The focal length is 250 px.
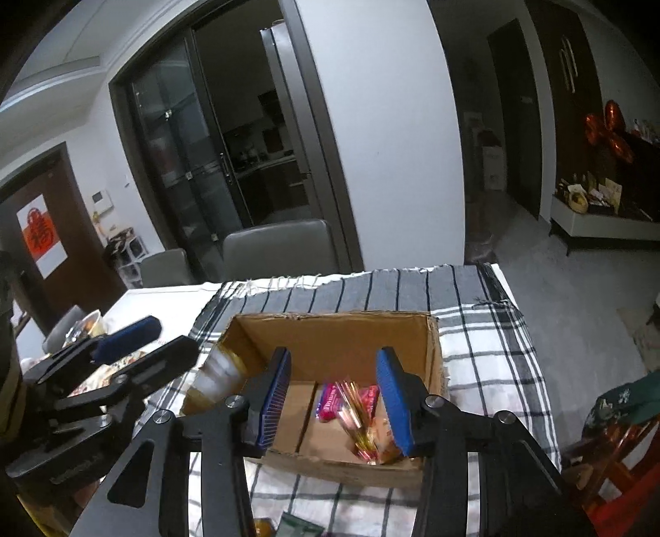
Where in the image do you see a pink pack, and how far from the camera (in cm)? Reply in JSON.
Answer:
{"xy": [328, 403], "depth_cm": 31.1}

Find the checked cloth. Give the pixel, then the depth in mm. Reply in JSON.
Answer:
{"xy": [487, 343], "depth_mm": 343}

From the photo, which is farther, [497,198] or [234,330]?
[497,198]

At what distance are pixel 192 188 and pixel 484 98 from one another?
131.37 inches

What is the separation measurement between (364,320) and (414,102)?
1108 mm

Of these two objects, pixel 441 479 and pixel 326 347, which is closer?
pixel 441 479

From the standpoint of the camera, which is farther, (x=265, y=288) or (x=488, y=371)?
(x=265, y=288)

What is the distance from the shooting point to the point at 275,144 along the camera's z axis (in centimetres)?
328.2

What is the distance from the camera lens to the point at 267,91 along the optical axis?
8.467ft

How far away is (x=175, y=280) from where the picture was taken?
2.646 ft

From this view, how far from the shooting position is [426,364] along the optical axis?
0.869 ft

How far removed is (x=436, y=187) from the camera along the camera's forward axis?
111.6cm

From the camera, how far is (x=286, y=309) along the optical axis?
0.54m

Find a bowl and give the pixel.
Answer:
[85,326]

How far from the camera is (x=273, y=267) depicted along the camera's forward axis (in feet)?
2.26

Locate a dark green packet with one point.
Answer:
(297,527)

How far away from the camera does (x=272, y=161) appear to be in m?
3.16

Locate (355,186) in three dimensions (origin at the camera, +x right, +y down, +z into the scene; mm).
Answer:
(110, -491, 1212)

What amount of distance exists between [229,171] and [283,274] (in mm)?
1093

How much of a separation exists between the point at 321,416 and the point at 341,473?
15.0 cm

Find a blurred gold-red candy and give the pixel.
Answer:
[355,417]

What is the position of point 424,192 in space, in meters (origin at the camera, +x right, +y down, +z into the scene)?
(0.447, -0.455, 1.147)
